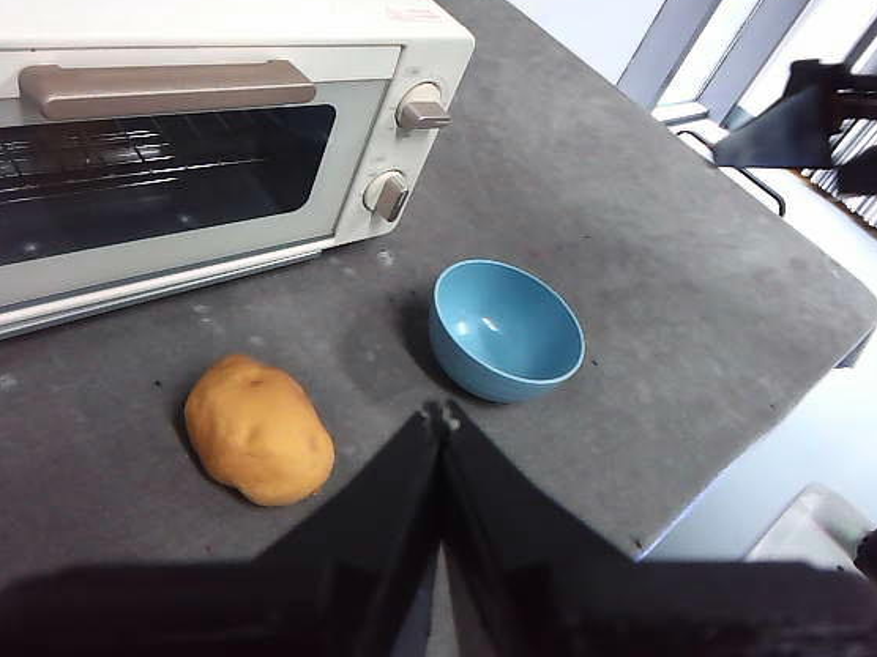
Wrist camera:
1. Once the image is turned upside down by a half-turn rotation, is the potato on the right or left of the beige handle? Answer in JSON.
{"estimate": "left"}
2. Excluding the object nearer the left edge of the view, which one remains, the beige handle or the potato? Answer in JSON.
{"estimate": "the potato"}
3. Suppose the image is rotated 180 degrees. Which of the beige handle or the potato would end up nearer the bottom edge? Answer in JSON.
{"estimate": "the beige handle"}
